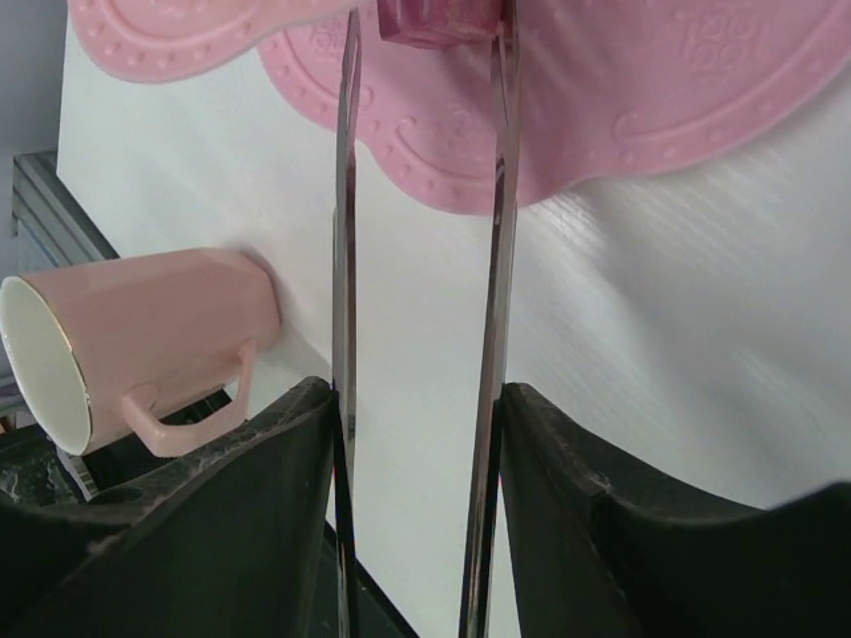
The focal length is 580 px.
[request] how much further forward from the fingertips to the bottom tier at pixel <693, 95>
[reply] Estimated 2.7 in.
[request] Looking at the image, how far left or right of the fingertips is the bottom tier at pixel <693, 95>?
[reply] Something like 3.0 in to the right.
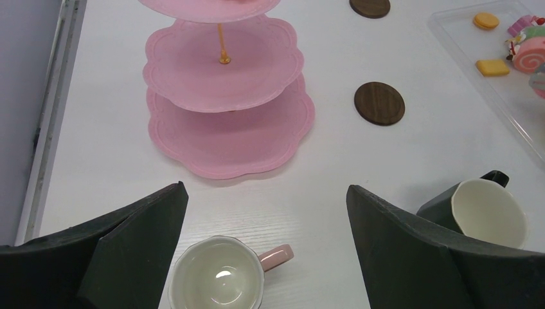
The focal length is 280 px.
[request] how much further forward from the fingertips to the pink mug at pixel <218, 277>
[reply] Estimated 0.6 in.
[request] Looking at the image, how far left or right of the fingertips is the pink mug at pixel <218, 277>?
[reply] Something like 2.5 in to the left.
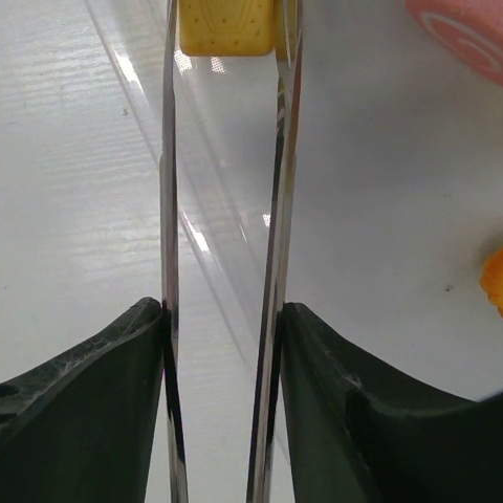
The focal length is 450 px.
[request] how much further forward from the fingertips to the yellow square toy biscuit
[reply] Estimated 3.6 in.
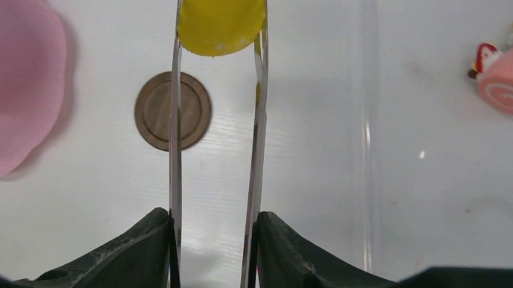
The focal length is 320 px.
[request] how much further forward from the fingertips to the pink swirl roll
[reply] Estimated 6.1 in.
